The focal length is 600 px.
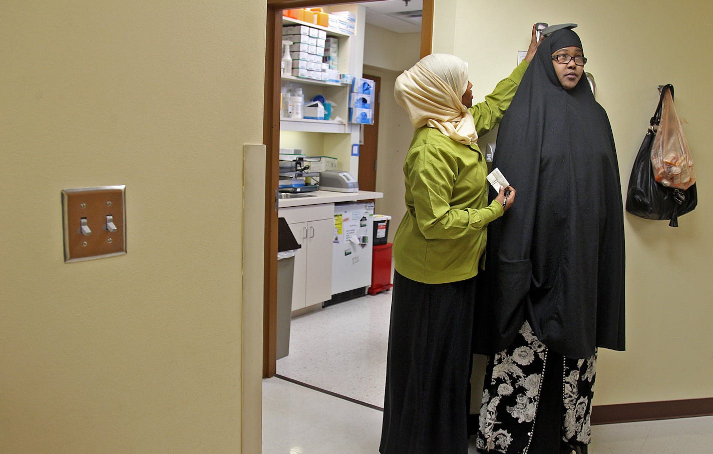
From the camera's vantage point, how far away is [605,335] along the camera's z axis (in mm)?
2373

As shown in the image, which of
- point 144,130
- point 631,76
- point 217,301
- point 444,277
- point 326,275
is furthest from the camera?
point 326,275

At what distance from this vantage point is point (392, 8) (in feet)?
17.6

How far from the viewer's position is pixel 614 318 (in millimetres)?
2359

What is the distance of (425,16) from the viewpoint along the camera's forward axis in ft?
8.39

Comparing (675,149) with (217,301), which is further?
(675,149)

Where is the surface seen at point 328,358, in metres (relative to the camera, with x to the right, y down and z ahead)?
(-0.17, 0.81, 3.67)

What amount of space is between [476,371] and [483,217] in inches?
34.4

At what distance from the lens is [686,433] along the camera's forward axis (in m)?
2.81

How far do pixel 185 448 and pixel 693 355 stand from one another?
8.62ft

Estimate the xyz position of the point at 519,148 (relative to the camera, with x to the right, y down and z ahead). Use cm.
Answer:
(61, -30, 224)

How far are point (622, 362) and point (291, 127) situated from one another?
2.84 m

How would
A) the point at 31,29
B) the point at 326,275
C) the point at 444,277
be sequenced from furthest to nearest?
the point at 326,275
the point at 444,277
the point at 31,29

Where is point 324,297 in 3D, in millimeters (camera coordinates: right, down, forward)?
(-244, 539, 4578)

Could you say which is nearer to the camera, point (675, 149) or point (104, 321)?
point (104, 321)

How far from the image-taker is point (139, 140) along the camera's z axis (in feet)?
3.31

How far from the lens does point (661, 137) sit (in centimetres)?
259

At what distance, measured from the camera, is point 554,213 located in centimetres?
223

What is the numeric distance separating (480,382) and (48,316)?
2.12 metres

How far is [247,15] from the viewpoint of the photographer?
3.92 ft

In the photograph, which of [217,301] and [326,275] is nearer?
[217,301]

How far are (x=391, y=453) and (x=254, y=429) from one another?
117cm

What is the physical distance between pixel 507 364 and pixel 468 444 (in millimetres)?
485
